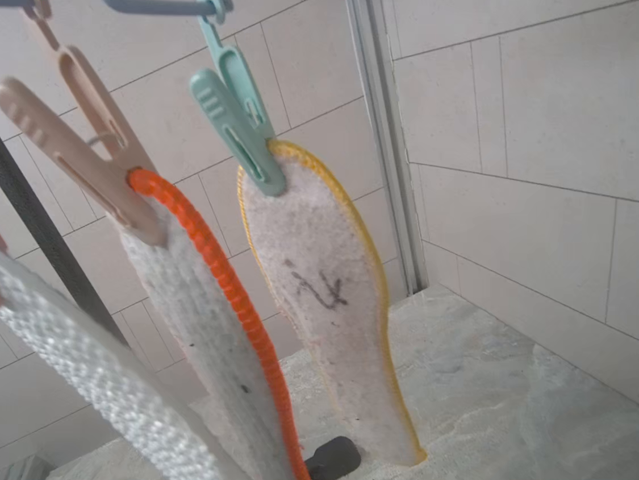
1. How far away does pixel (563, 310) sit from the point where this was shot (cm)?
45.4
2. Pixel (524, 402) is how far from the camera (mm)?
443
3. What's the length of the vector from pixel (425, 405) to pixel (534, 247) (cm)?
20.5
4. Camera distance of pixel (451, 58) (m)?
0.483
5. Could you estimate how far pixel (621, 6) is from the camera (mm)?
327
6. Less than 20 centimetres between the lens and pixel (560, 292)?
no
